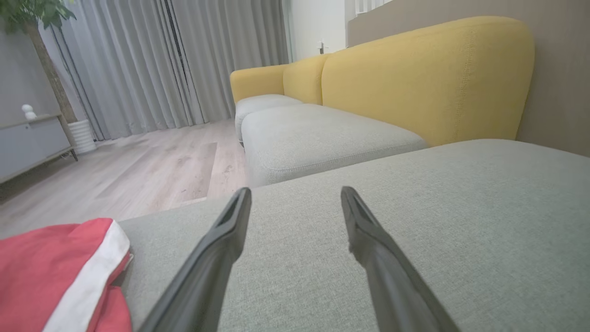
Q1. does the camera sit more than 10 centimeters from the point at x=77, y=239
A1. yes

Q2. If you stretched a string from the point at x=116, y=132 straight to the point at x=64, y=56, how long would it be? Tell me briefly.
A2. roughly 107.1 centimeters

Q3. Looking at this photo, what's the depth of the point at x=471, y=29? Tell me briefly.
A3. 60.4 centimeters or so.

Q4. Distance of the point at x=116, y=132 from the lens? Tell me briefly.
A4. Depth: 310.5 centimeters.

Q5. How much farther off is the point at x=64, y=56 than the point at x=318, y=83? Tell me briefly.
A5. Just about 100.1 centimeters.

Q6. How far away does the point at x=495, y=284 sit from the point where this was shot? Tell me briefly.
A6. Depth: 19.7 centimeters.

